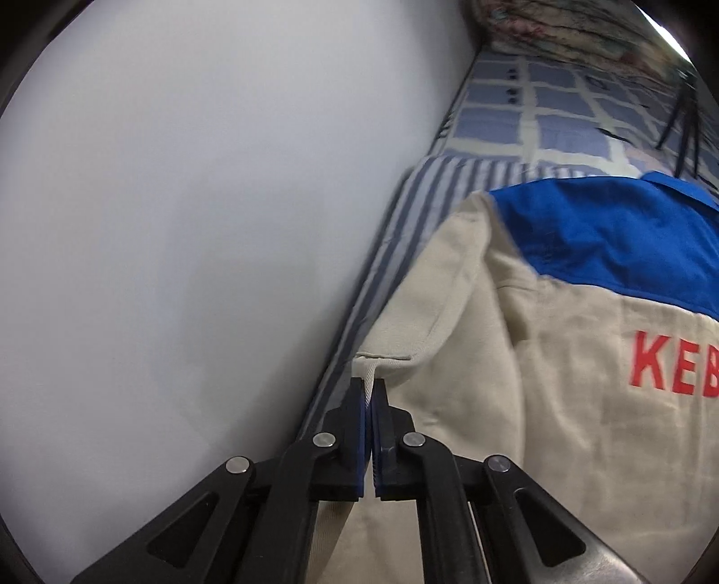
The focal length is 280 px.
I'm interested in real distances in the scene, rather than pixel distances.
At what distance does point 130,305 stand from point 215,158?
99mm

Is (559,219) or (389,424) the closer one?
(389,424)

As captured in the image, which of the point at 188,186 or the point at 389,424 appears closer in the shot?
the point at 389,424

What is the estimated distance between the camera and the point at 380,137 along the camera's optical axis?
0.258 meters

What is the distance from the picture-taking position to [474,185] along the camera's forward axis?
0.292m

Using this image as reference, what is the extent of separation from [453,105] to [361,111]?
0.314 meters

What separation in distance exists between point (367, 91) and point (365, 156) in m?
0.076

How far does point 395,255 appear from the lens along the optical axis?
0.971 ft

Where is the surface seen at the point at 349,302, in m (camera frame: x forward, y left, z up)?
(0.284, 0.012, 0.008)

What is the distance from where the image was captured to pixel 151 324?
127 mm

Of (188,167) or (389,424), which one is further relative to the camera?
(188,167)

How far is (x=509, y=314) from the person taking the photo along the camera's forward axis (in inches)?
8.23

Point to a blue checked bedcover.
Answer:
(562, 107)

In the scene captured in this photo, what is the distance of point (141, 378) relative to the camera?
124mm

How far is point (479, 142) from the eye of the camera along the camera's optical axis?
0.333 meters

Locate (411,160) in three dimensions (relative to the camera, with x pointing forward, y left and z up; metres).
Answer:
(0.320, -0.067, 0.195)

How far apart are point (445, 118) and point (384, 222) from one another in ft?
0.895

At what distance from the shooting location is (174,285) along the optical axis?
0.444 ft
